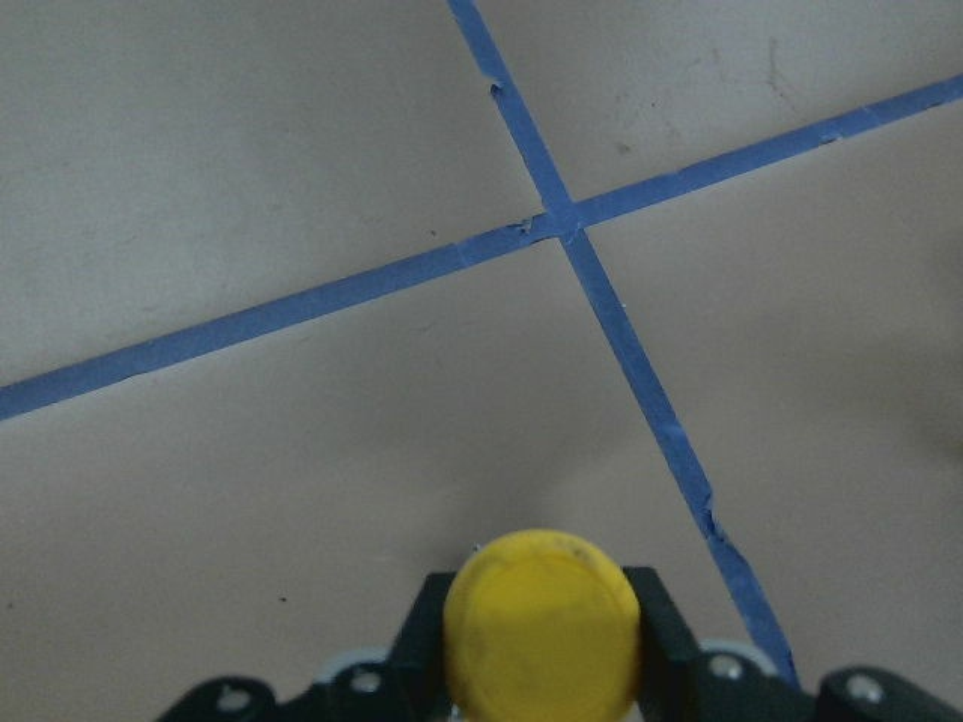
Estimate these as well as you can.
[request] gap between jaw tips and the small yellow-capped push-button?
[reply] ~0.034 m
